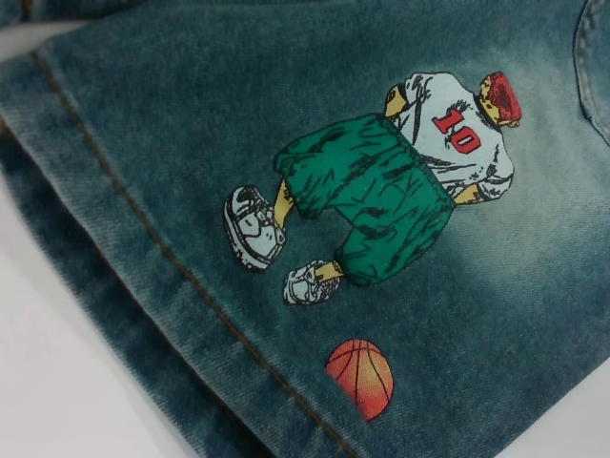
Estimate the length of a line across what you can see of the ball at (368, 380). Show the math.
Actual span ≈ 2.7 cm
Edges: (340, 346), (388, 404)
Span in pixels = sqrt((388 - 340)^2 + (404 - 346)^2) = 75 px
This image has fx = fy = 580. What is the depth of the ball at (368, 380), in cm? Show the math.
Distance = focal length * actual span / span in pixels = 580 * 2.7 / 75 = 20.9 cm
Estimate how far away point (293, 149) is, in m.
0.201
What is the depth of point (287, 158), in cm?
19.9
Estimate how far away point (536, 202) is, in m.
0.260
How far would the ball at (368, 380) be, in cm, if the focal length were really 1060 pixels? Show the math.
Distance = focal length * actual span / span in pixels = 1060 * 2.7 / 75 = 38.2 cm
